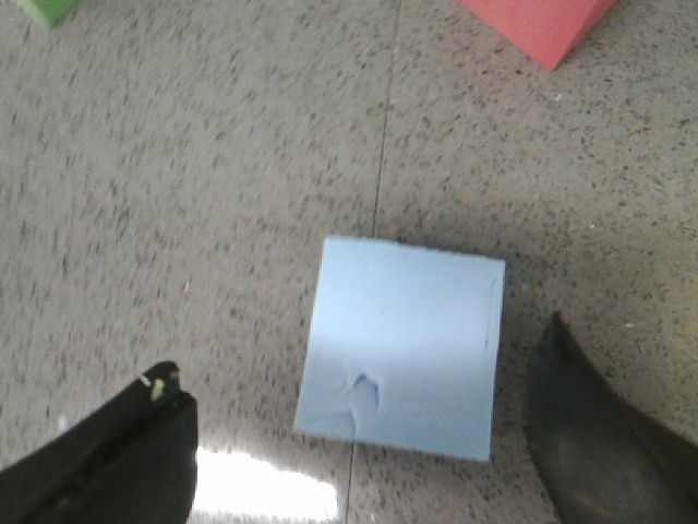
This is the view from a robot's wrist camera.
Depth-wise, the surface at column 481, row 304 or the surface at column 637, row 108: which comes first?
Looks like the surface at column 481, row 304.
Depth-wise, the surface at column 577, row 497 or the surface at column 420, row 181: which comes first?
Looks like the surface at column 577, row 497.
Depth of the surface at column 596, row 254 from the viewer? In mm, please.
Roughly 236 mm.
